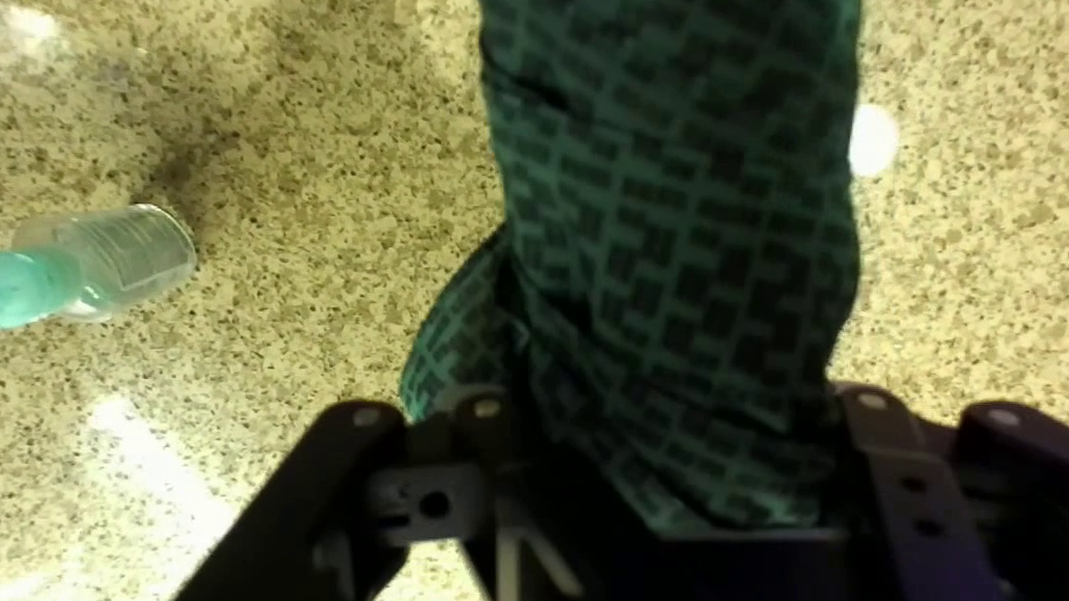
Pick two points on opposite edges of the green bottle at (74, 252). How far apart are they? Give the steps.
Actual span ≈ 3.6 cm
Edge pixels: (69, 215), (84, 320)
Span in pixels = √((84 - 69)² + (320 - 215)²) = 106 px
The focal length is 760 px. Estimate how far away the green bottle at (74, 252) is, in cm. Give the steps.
Depth = focal length × actual span / span in pixels = 760 × 3.6 / 106 = 25.8 cm
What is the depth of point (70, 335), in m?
0.337
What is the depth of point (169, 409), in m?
0.345
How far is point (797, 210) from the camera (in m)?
0.101
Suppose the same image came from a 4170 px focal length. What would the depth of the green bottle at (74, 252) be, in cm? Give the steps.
Depth = focal length × actual span / span in pixels = 4170 × 3.6 / 106 = 141.6 cm
